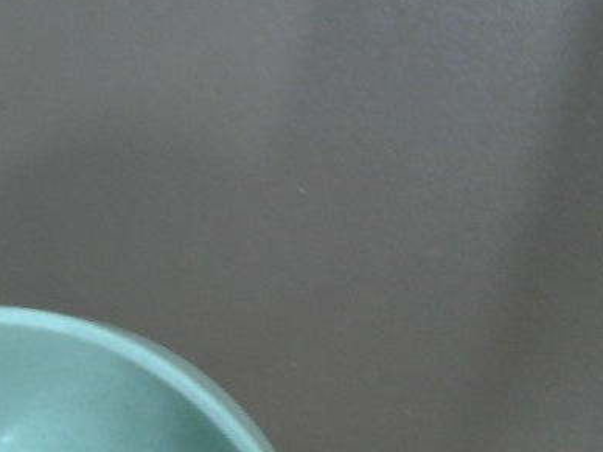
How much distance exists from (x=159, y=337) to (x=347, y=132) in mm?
84

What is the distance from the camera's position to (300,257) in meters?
0.213

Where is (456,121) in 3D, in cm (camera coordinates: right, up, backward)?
(4.4, 3.0, -20.8)

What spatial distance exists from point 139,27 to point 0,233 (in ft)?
0.256

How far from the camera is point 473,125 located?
0.207 m

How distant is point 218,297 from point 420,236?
62 millimetres

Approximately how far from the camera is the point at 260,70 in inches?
8.38

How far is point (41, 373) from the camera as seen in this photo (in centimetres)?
19.9

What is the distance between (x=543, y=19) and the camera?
0.205 metres

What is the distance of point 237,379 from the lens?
215 mm

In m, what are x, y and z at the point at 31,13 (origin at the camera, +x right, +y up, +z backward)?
(-0.084, 0.066, -0.220)

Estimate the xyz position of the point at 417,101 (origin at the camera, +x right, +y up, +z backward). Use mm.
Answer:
(33, 36, -209)

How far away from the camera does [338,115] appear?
21.1cm

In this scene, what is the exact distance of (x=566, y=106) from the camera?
0.672 feet

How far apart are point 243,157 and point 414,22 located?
6.3 centimetres

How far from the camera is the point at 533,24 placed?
205 mm

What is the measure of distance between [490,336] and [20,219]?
146 millimetres
